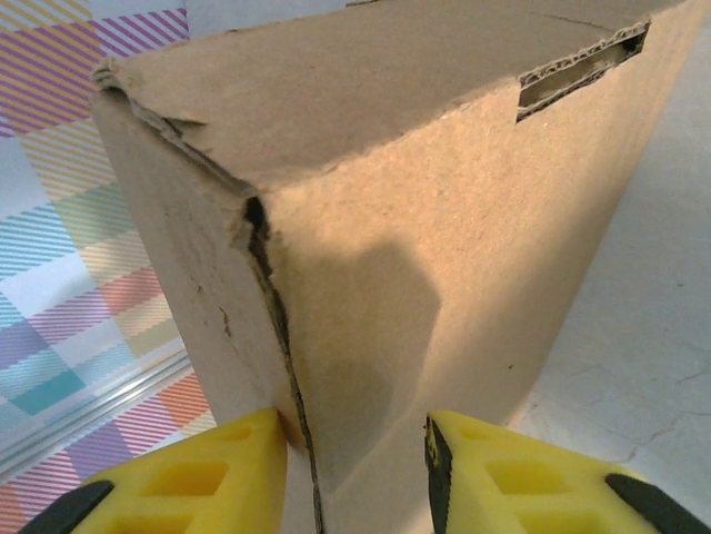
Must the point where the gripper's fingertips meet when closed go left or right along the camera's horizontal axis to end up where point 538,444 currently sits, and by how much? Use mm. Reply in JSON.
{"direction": "right", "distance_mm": 30}

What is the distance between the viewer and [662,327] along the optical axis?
0.18 meters

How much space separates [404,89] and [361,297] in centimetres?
3.3

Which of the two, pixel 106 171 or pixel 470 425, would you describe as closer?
pixel 470 425

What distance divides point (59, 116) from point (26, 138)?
0.03 metres

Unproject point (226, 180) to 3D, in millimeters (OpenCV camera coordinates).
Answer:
(-14, -10, 51)

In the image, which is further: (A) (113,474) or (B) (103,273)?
(B) (103,273)

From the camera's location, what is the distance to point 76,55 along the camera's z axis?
0.36 metres

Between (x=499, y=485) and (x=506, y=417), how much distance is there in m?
0.18

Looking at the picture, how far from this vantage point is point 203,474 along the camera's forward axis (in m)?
0.07

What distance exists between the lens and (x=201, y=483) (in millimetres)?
72

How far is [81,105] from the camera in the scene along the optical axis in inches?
15.46

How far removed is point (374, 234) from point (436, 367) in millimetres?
58

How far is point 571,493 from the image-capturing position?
60 mm

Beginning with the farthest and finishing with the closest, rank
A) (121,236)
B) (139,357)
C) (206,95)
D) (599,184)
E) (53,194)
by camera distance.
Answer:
(139,357)
(121,236)
(53,194)
(599,184)
(206,95)

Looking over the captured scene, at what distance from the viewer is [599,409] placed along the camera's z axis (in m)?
0.23

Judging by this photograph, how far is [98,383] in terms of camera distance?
78.3 centimetres

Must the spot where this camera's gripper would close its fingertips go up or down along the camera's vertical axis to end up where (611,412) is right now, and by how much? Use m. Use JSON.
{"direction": "down", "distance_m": 0.039}

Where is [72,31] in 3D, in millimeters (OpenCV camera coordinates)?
(-222, -189, 345)

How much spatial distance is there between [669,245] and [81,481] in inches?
36.53

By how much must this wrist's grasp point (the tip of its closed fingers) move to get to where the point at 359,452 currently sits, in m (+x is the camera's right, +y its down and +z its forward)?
(0.001, 0.006, 0.005)

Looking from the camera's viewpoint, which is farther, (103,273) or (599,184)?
(103,273)

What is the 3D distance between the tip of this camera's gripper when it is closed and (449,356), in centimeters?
3.5

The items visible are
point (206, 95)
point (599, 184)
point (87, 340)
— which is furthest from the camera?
point (87, 340)

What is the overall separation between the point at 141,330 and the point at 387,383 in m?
0.75

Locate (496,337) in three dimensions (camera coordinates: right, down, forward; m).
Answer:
(0.046, 0.022, 0.137)

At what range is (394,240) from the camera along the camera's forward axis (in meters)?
0.07
